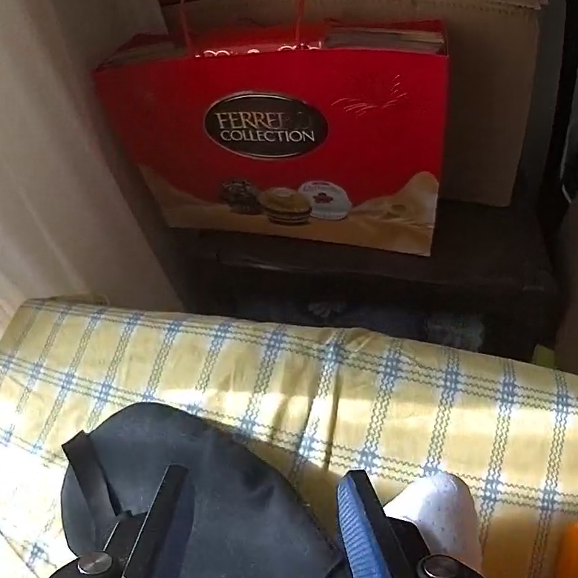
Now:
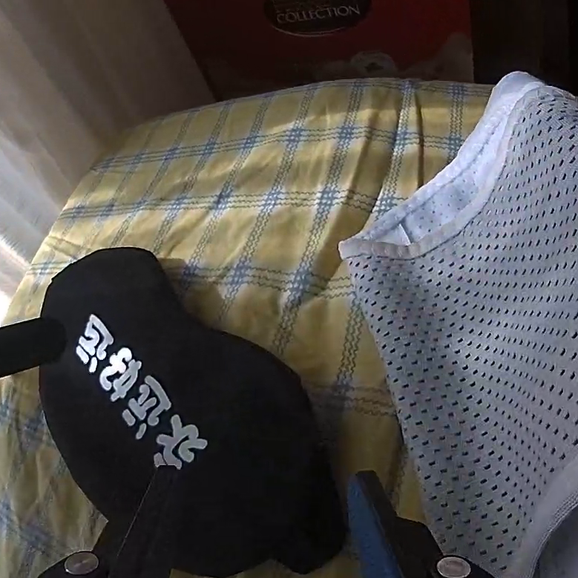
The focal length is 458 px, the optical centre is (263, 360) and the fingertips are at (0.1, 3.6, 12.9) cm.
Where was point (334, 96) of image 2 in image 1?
[242, 359]
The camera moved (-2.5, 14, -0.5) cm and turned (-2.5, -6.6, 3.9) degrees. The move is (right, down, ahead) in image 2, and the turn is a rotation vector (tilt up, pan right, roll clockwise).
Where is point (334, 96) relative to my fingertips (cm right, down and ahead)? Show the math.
In image 1: (242, 359)
Lens distortion: too large to triangulate
Estimated depth ≈ 22.7 cm
Right of the camera ≈ 4.0 cm
Down from the camera ≈ -15.0 cm
Offset = (right, down, depth) - fingertips = (4.0, -15.0, 22.7) - (0.1, 3.6, 12.9) = (3.9, -18.6, 9.8) cm
Is that point where the fingertips would close? no
